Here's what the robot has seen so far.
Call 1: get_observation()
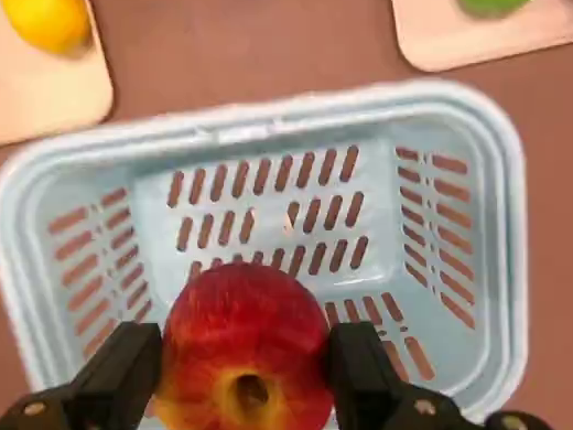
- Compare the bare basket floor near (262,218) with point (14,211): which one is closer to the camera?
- point (14,211)
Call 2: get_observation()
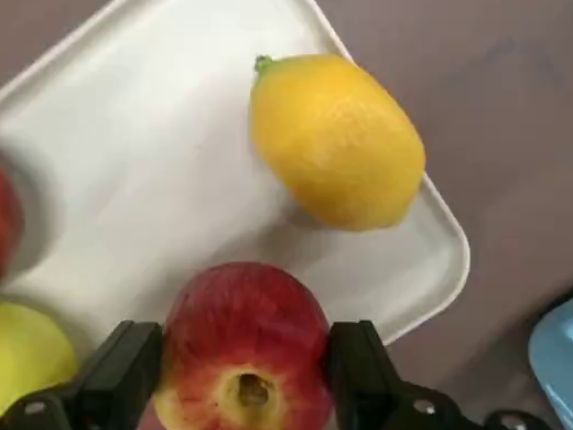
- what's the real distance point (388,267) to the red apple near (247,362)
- 0.127 m
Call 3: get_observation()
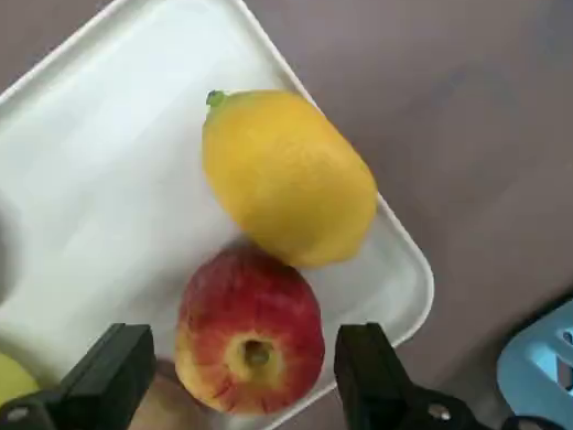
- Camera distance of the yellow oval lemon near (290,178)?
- 0.160 m
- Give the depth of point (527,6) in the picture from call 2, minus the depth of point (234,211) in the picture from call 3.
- 0.035 m
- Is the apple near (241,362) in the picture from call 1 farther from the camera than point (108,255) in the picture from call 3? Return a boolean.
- false
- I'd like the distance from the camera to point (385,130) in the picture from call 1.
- 0.403 m
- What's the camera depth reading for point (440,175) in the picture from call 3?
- 0.226 m
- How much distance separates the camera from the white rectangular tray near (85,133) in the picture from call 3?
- 0.208 m
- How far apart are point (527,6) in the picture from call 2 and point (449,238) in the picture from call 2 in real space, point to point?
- 0.123 m
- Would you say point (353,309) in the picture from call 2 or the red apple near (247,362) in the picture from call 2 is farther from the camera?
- point (353,309) in the picture from call 2
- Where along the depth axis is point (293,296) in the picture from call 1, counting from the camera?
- 0.141 m
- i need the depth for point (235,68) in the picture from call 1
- 0.397 m
